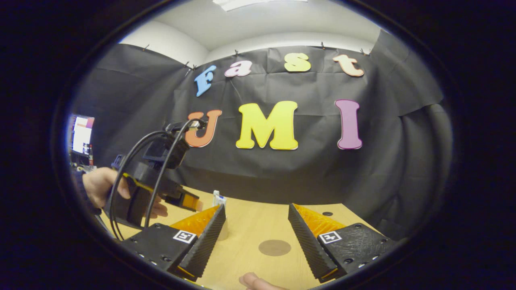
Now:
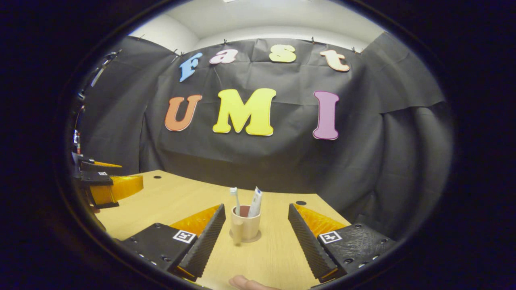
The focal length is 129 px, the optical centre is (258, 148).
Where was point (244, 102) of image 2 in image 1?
[266, 116]
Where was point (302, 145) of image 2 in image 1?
[327, 157]
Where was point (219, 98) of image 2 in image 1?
[240, 113]
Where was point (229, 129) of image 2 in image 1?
[253, 144]
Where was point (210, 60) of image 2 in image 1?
[225, 73]
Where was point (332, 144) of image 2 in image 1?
[356, 153]
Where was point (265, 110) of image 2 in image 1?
[288, 123]
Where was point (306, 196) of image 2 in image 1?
[332, 206]
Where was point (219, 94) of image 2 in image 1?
[240, 109]
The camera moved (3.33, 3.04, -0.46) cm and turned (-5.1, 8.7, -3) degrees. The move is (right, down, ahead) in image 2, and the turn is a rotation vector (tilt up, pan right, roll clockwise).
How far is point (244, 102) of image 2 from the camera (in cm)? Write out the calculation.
Same point in image 1: (266, 116)
Lens distortion: too large to triangulate
Estimated depth ~ 73.6 cm
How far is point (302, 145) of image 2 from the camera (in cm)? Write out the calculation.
Same point in image 1: (327, 157)
Lens distortion: too large to triangulate
Estimated depth ~ 67.0 cm
